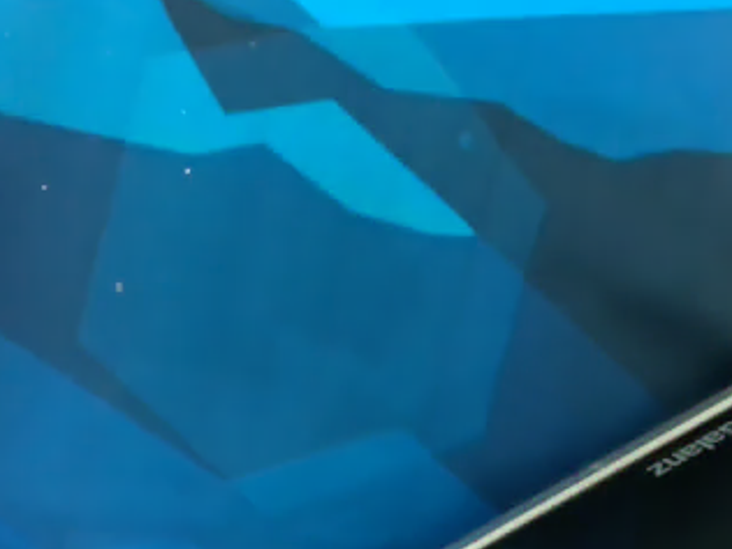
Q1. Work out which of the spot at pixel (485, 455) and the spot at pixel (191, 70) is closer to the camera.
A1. Looks like the spot at pixel (191, 70).

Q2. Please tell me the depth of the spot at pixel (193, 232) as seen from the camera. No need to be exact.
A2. Depth: 38 centimetres.

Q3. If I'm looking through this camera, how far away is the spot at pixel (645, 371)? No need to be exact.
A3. Around 46 centimetres.

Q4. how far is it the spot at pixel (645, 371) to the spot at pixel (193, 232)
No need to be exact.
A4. Looks like 21 centimetres.

